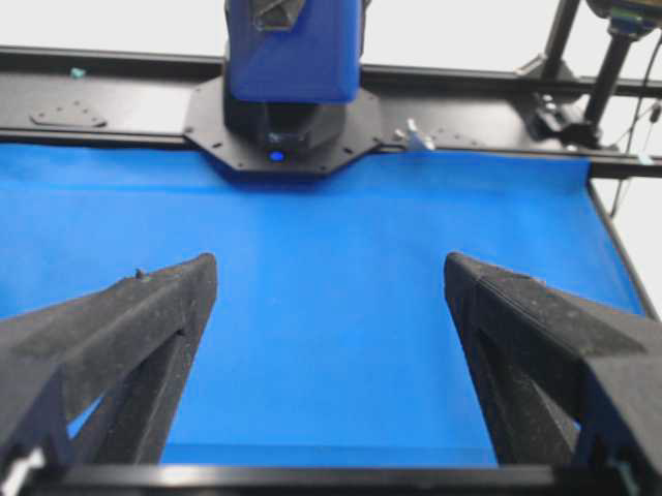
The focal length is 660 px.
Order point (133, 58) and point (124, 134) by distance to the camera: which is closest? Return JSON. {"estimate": "point (124, 134)"}
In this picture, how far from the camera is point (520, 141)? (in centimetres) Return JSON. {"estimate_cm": 72.5}
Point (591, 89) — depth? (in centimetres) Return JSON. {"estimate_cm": 80.6}
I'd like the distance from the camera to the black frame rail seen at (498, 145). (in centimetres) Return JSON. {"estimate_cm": 71.5}
